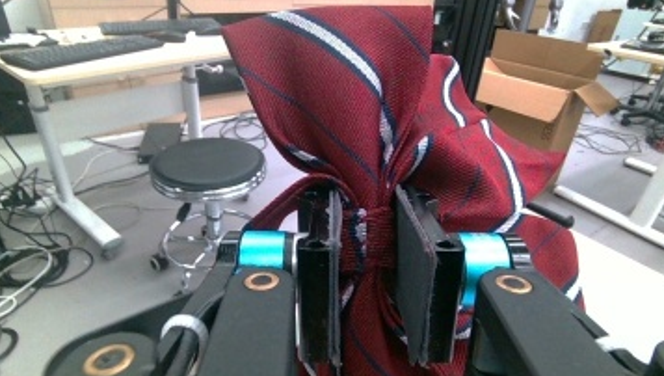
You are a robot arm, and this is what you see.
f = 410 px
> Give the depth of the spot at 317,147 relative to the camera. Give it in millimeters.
Approximately 96 millimeters
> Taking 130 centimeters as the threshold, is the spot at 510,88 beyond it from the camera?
Yes
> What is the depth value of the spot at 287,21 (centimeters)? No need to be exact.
Approximately 9 centimeters
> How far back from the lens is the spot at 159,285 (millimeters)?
Approximately 1275 millimeters
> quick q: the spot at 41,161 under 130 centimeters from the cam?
No
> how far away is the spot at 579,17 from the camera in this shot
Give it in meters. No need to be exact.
Approximately 3.73 meters
